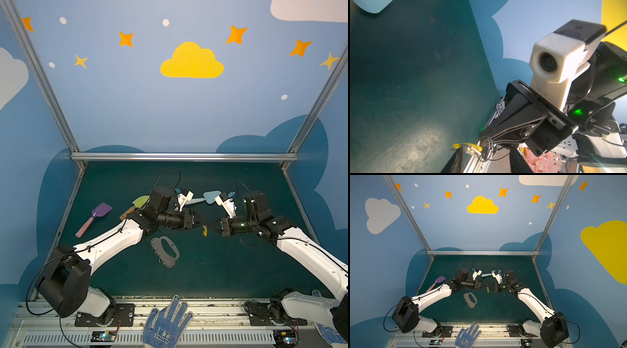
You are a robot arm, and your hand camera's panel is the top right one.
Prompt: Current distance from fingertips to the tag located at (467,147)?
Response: about 28mm

